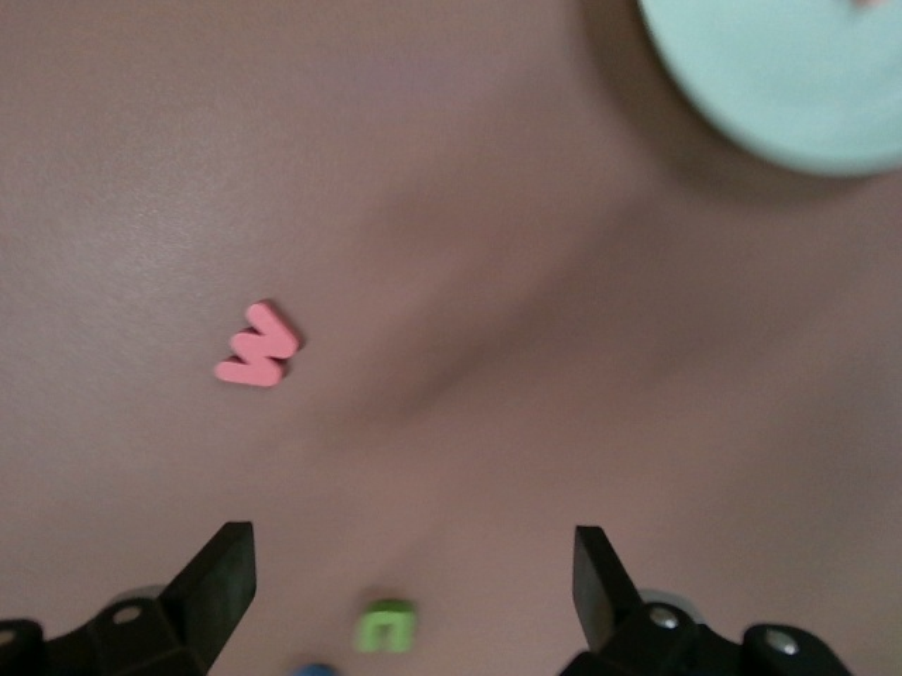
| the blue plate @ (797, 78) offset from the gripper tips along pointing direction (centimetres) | 7.9 |
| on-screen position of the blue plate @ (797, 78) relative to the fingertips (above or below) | above |
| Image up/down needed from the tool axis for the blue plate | up |
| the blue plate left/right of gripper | right |
